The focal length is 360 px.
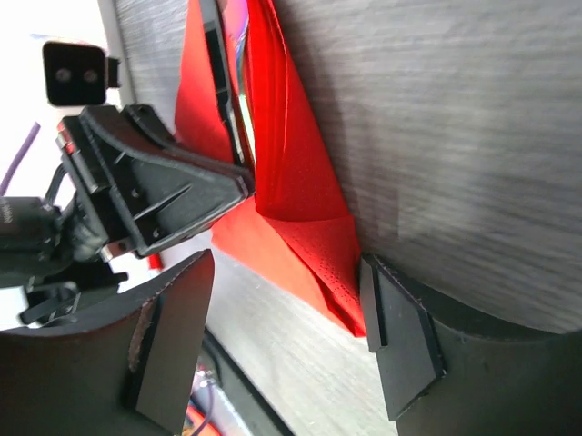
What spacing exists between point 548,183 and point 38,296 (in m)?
0.359

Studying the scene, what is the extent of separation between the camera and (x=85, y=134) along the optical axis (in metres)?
0.222

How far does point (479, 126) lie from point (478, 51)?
0.019m

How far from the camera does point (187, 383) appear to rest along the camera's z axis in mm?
115

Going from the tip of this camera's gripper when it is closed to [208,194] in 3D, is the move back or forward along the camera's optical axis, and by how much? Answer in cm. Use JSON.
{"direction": "forward", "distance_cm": 5.3}

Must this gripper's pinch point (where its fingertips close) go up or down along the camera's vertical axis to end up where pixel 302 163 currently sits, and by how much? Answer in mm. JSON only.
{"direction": "up", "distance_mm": 40}

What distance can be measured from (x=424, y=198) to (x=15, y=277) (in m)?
0.294

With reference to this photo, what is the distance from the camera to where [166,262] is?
552 mm

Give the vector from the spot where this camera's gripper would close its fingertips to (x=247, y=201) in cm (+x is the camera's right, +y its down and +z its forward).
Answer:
(-2.4, -2.8, 6.8)

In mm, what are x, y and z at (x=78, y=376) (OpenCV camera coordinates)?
(-35, 26, 57)

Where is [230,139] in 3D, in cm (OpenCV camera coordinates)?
(-3.6, -4.6, 20.8)

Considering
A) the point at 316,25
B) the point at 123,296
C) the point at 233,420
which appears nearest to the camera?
the point at 123,296

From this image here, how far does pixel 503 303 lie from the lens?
109 mm

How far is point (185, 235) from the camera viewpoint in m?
0.233

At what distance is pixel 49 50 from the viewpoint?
0.223 metres

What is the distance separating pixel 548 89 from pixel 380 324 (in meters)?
0.079

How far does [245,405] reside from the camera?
1.504 ft

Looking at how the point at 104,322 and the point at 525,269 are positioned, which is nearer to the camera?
the point at 104,322

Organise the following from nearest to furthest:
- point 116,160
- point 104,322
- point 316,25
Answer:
1. point 104,322
2. point 316,25
3. point 116,160

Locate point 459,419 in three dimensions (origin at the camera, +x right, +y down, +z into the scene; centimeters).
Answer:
(3.2, 3.9, 6.8)

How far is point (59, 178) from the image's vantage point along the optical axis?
0.260 m

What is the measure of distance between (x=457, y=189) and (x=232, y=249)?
180 mm

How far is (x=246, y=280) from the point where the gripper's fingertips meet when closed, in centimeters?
14.9

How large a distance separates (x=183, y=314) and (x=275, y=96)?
0.090m

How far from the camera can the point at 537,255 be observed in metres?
0.095

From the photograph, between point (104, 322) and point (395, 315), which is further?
point (395, 315)

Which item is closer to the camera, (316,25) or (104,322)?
(104,322)
